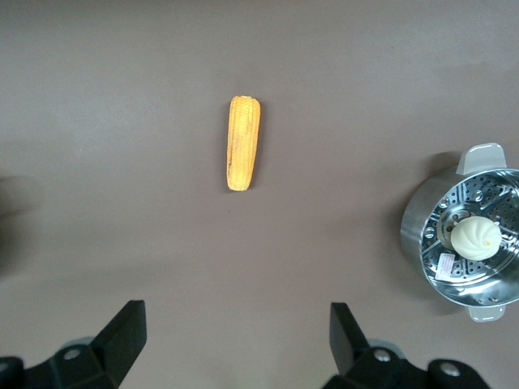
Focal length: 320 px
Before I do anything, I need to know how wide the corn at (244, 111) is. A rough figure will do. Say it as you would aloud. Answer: Forty-six millimetres.
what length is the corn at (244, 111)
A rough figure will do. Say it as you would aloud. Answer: One hundred fifty-three millimetres.
